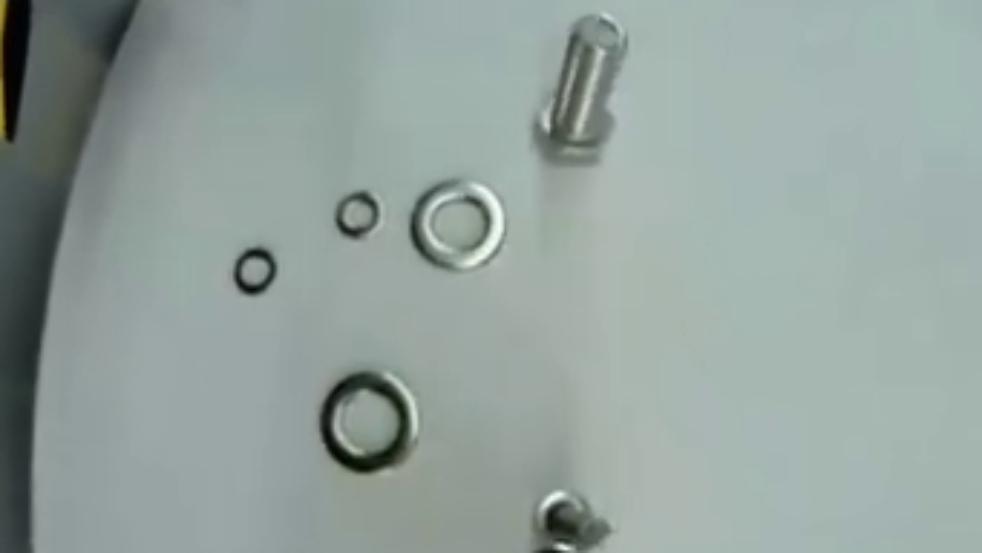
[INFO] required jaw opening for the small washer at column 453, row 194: 1.4 in.
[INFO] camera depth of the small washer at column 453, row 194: 9.2 in.
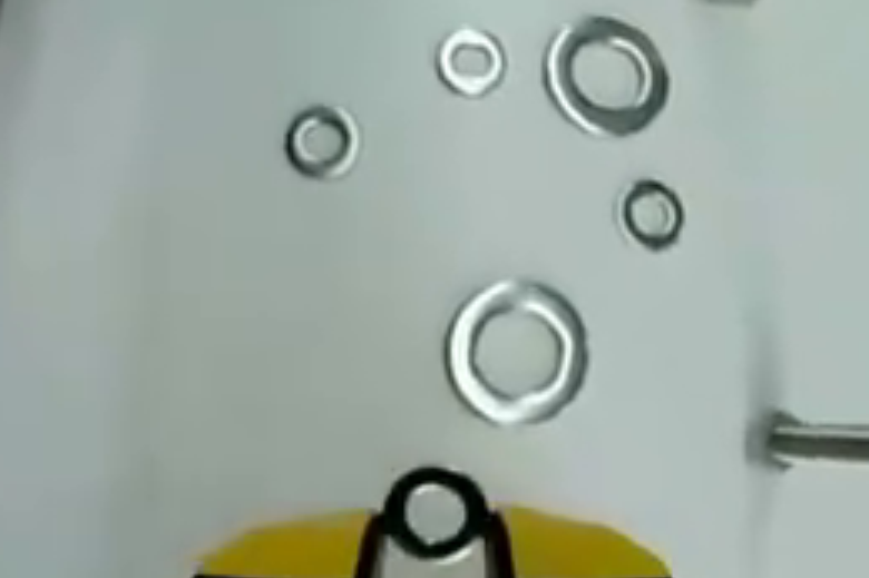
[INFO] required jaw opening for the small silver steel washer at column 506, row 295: 1.3 in.
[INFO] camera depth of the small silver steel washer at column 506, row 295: 6.9 in.
